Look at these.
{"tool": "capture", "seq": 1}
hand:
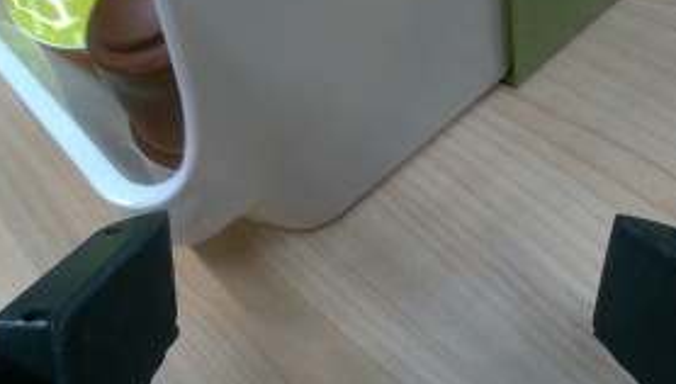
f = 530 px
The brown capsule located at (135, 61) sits 10.5 centimetres from the camera.
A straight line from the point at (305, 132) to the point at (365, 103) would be 2.1 centimetres long.
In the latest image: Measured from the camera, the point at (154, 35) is 10.3 centimetres away.
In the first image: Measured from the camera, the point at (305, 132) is 12.6 centimetres away.
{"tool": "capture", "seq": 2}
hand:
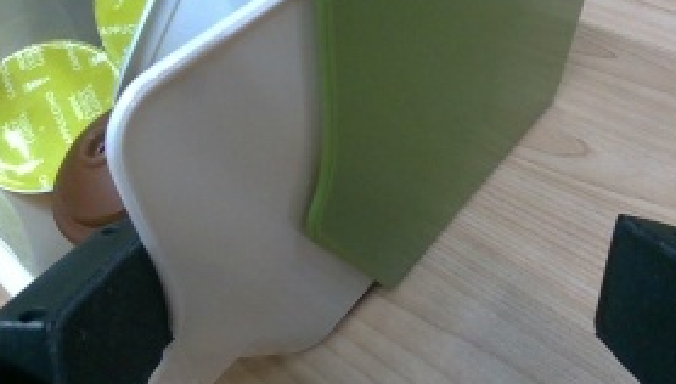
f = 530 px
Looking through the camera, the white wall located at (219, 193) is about 8.0 centimetres away.
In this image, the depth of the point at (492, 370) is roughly 15.6 centimetres.
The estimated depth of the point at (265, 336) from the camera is 13.3 centimetres.
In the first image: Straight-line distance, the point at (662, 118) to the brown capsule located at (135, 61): 18.0 centimetres.
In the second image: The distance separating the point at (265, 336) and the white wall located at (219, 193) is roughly 6.5 centimetres.
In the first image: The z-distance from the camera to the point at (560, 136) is 18.8 centimetres.
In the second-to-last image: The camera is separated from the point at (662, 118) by 19.2 centimetres.
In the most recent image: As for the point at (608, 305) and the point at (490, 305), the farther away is the point at (490, 305).
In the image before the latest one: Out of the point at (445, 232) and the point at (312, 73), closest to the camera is the point at (312, 73).
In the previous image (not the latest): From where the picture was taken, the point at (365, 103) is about 13.8 centimetres away.
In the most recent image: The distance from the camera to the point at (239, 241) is 9.0 centimetres.
